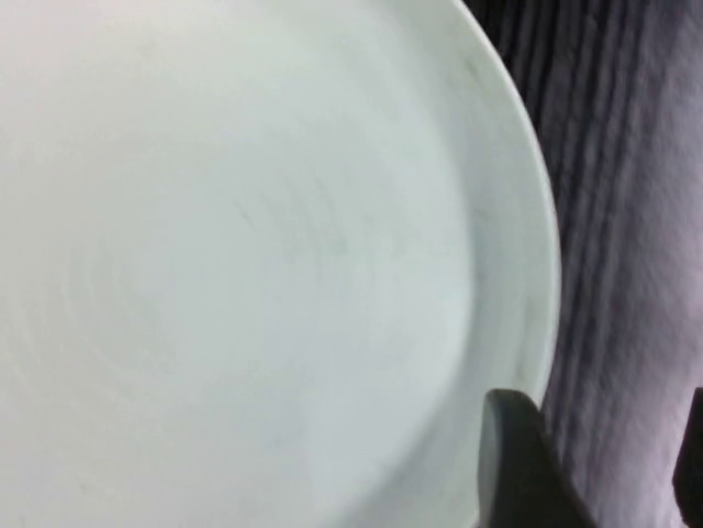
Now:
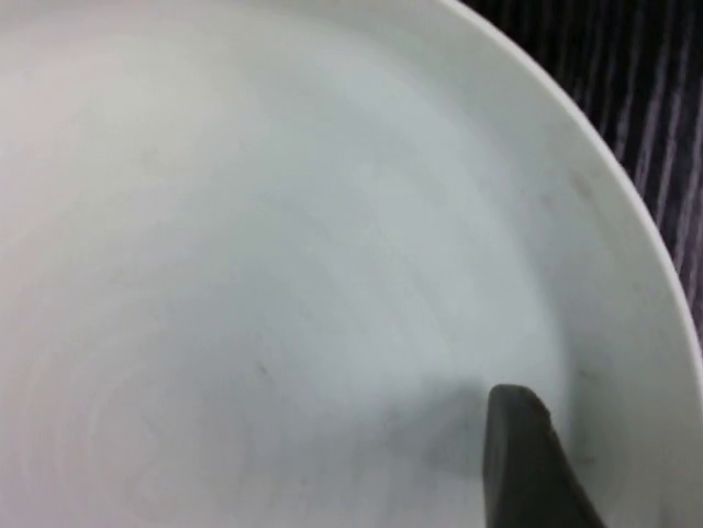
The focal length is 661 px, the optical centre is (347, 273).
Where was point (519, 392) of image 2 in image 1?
on the gripper
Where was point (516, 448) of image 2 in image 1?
on the gripper
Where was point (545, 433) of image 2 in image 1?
on the gripper
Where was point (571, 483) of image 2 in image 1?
on the gripper
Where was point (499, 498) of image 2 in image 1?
on the gripper
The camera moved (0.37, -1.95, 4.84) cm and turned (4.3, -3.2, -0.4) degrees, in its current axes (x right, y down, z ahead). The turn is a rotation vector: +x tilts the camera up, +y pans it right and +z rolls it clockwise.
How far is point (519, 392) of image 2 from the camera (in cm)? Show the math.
In image 1: it moves with the camera, so can't triangulate
Depth ≈ 11.1 cm
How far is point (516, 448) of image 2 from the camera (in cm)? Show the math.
In image 1: it moves with the camera, so can't triangulate
Depth ≈ 8.9 cm
